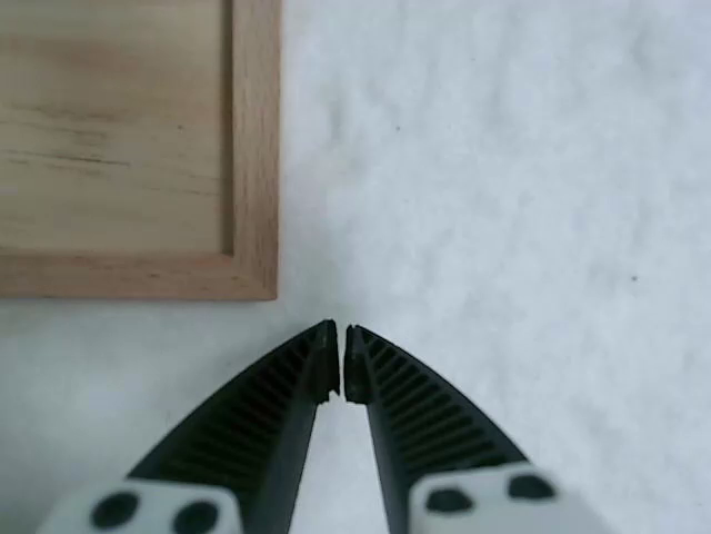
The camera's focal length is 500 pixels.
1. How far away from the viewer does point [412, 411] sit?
9.5 cm
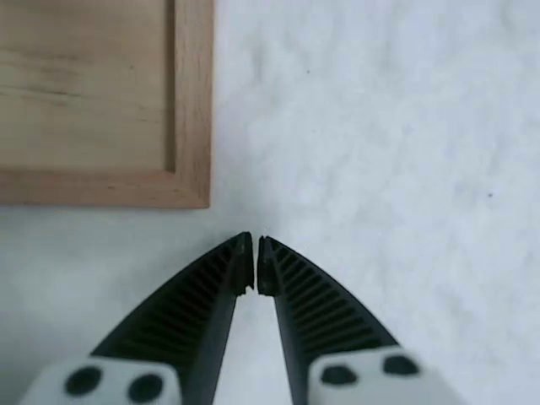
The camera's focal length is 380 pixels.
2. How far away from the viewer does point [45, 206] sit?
11.6 cm
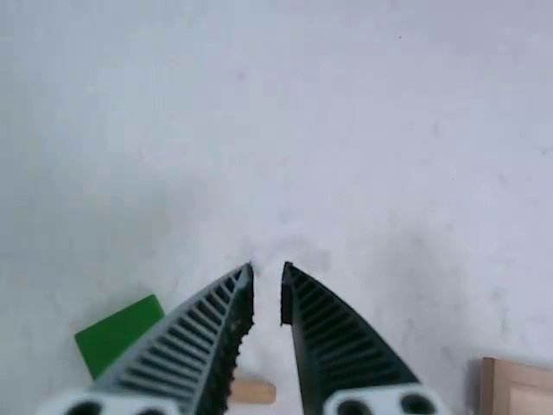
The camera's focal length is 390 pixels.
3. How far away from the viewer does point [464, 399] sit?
19.0 cm
